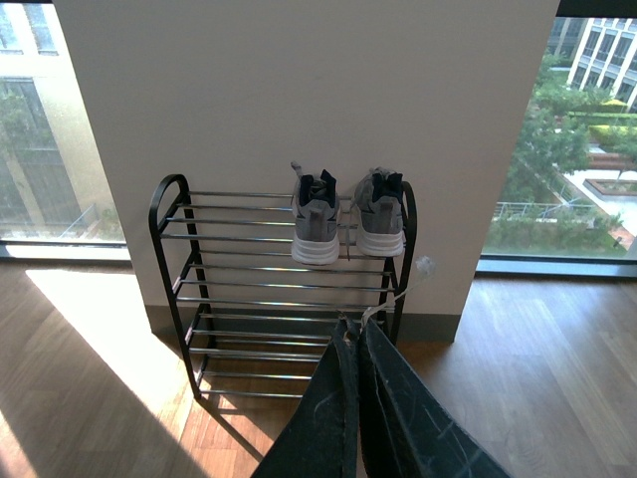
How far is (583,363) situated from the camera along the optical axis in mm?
1054

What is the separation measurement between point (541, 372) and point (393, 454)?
116.4 cm

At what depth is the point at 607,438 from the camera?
89.5cm

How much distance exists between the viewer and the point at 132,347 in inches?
43.59

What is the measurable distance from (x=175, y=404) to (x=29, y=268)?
880 mm

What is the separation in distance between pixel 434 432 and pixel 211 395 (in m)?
1.02

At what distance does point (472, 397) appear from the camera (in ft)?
3.19

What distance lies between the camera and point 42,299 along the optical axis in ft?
4.18

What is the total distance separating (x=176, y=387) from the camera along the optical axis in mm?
998

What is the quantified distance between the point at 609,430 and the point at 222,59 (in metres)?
1.16

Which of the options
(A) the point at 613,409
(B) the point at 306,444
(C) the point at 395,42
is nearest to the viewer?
(B) the point at 306,444

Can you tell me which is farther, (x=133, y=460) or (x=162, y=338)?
(x=162, y=338)

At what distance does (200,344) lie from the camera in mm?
1111

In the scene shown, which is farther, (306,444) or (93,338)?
(93,338)

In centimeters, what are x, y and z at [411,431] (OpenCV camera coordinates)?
(1.5, 3.0, 6.3)

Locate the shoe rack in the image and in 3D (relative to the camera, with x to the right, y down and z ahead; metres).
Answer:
[170, 213], at (-0.288, -0.060, 0.775)

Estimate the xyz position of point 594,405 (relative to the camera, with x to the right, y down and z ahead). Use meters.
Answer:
(0.673, 0.393, 0.957)

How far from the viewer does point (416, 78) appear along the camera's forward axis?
0.72 meters
